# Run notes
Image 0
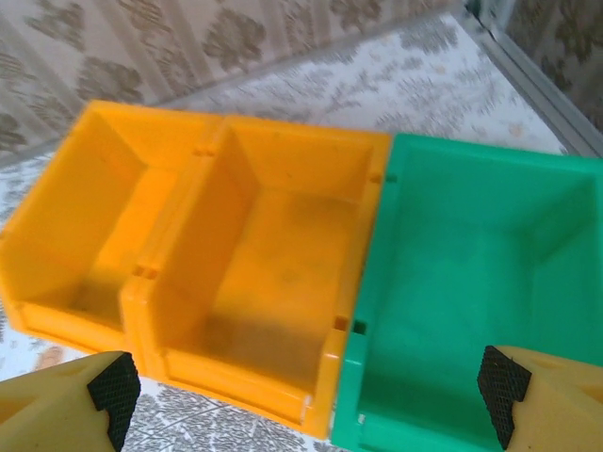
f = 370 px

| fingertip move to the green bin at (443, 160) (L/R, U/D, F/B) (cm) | right by 9; up by 1; forward by 16 |
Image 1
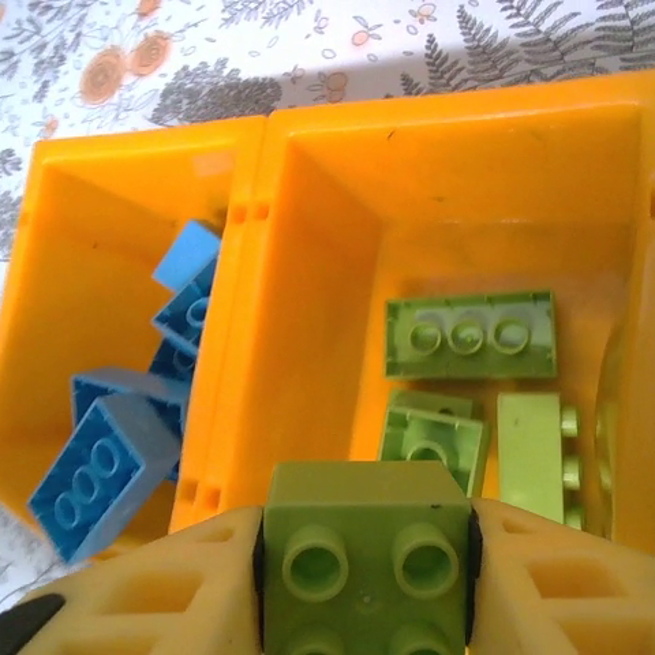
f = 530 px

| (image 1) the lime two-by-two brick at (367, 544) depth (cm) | 8 |
